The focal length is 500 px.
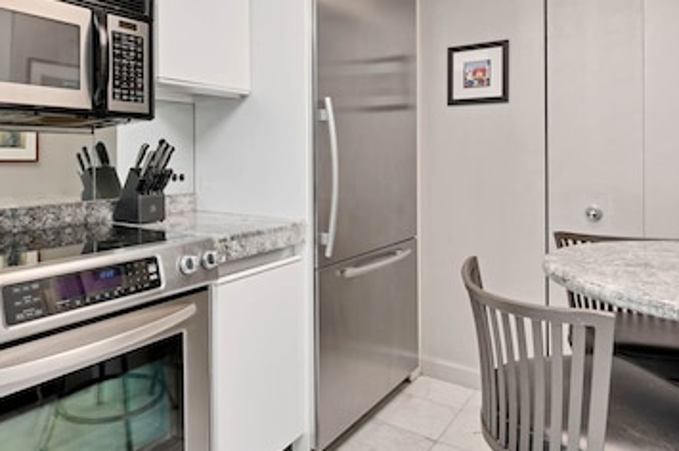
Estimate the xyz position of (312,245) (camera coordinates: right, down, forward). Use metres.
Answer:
(-0.12, 0.07, 2.09)

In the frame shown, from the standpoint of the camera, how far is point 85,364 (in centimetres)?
123

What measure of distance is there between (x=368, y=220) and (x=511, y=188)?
874mm

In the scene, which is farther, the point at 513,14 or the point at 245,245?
the point at 513,14

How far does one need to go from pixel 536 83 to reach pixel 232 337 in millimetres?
1987

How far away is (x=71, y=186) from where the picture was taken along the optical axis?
1.85m

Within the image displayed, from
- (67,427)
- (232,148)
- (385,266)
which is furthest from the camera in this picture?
(385,266)

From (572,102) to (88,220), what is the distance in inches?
91.1

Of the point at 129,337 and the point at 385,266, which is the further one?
the point at 385,266

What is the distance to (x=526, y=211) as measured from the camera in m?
2.76

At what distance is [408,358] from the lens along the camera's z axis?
114 inches

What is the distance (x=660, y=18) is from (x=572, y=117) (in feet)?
1.84

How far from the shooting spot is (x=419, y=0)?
9.52 ft

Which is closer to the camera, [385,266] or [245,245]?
[245,245]

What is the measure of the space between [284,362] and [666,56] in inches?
84.9

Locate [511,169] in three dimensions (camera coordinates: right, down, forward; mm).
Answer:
(904, -320, 2770)

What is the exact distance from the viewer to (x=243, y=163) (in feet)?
7.23

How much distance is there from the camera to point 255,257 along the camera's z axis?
187 cm

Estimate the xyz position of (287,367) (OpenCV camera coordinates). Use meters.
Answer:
(-0.21, 0.54, 2.04)

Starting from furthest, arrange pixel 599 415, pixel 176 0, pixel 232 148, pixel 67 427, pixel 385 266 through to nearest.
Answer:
pixel 385 266
pixel 232 148
pixel 176 0
pixel 67 427
pixel 599 415

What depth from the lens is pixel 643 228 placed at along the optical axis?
2.49 m

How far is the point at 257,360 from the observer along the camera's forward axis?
6.14 ft

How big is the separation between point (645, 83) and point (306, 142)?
1617 millimetres
